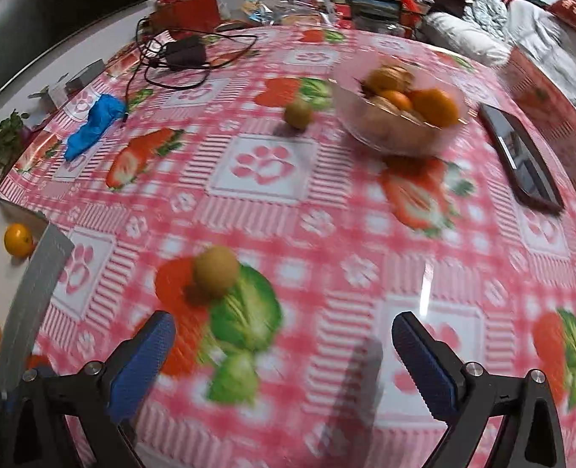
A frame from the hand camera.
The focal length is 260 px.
Query: What's the range from the camera to the spot at pixel (329, 328), in cm?
Result: 12.7 centimetres
Query: What's the range from the camera to the spot at pixel (457, 223), in cm?
Result: 15.5 centimetres
Query: What's the range from the camera to the spot at pixel (396, 240), in cm?
Result: 15.2 centimetres
Query: What's the range from the camera to the spot at pixel (272, 400), in cm?
Result: 10.9 centimetres
Query: What's the range from the camera to the spot at pixel (382, 398), in cm?
Result: 10.5 centimetres
Query: What's the range from the camera to the spot at pixel (175, 366), in cm?
Result: 11.9 centimetres
Query: need distance the spot at pixel (175, 366) to the spot at pixel (329, 328)
Use cm.
Result: 8.6 centimetres
